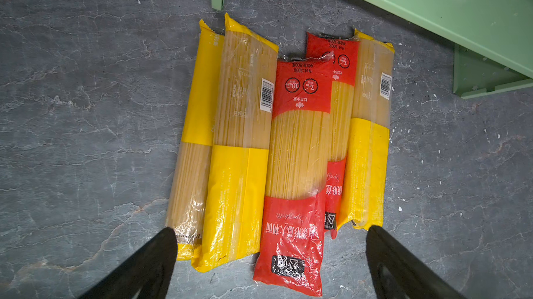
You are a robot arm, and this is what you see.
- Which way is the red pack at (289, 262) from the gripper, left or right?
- right
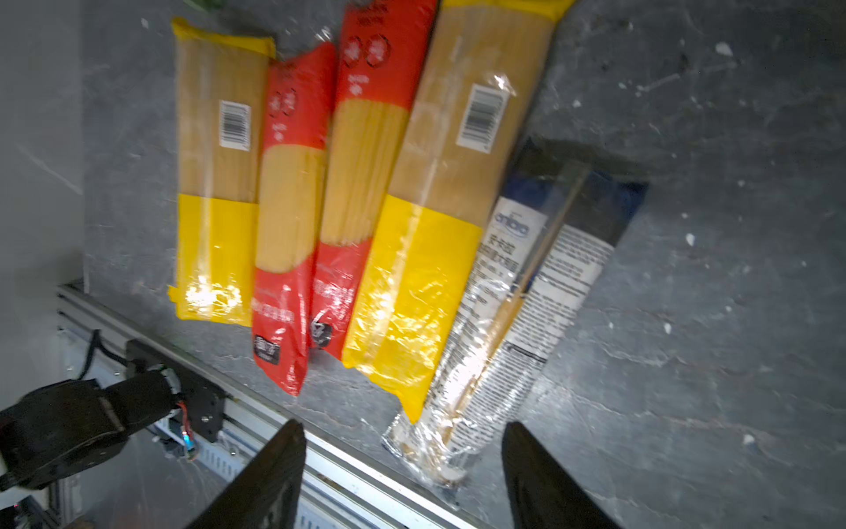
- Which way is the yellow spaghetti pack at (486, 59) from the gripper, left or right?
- right
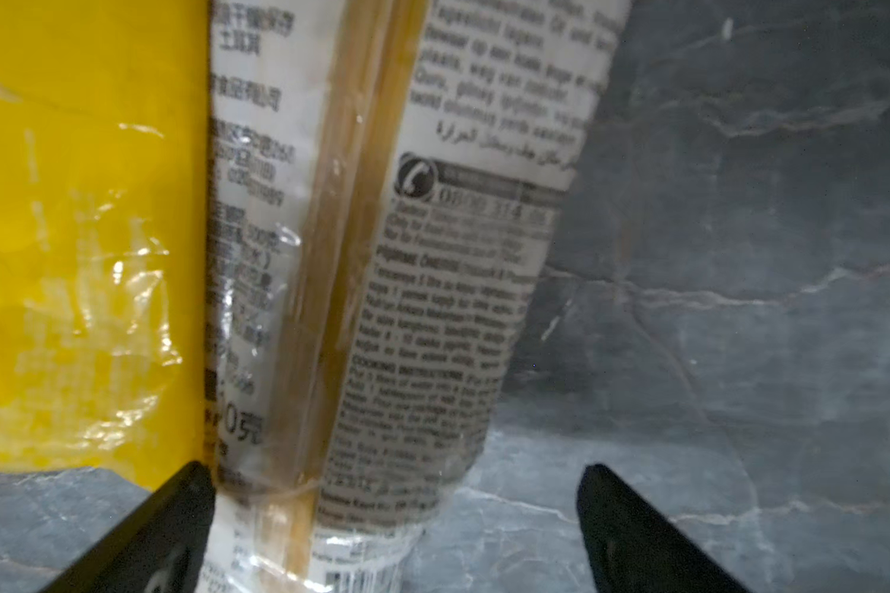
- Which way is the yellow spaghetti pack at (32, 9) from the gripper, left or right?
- left
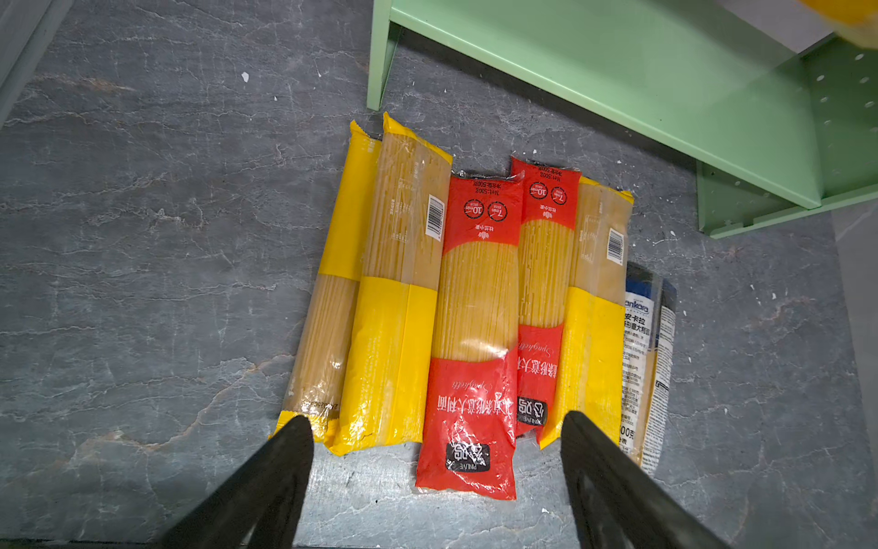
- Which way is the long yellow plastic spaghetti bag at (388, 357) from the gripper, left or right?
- left
